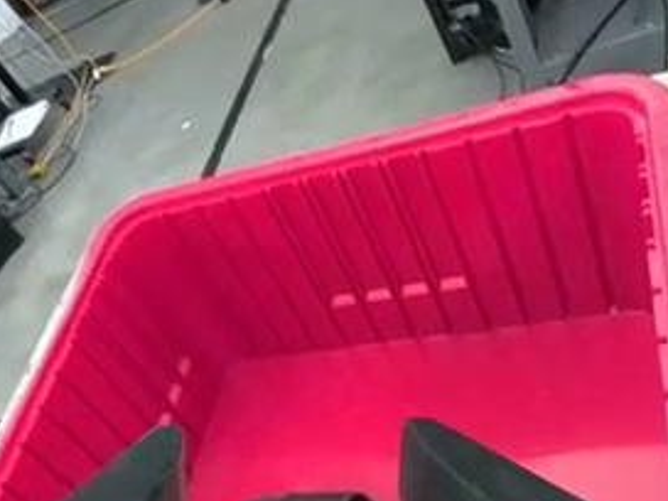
Query: What is the depth value of the surface at x=647, y=300? Round it. Say it as you would aloud.
Result: Sixty-four centimetres
Query: What is the depth value of the surface at x=30, y=178? Round it. Say it as you would aloud.
Result: Three hundred eighty-six centimetres
Query: What is the depth value of the surface at x=499, y=261? Round it. Say it as you would aloud.
Result: Sixty-four centimetres
